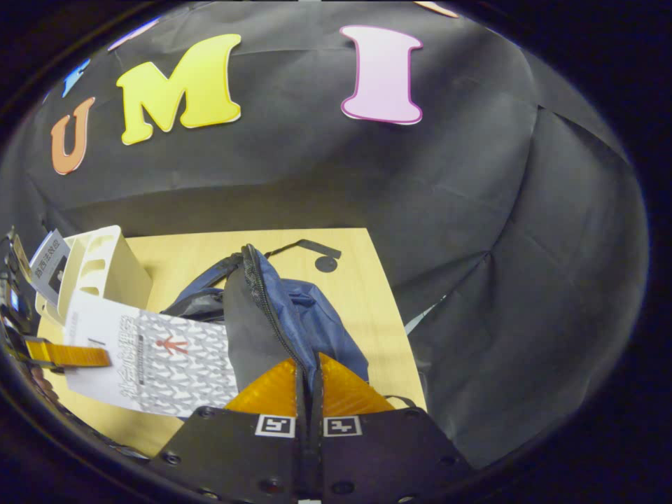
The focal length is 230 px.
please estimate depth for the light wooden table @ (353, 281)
0.550 metres
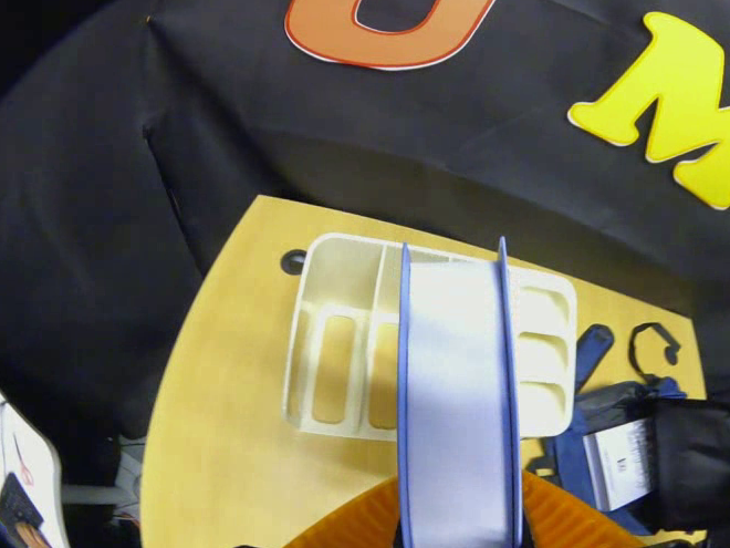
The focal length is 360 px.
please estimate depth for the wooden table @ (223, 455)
0.391 metres
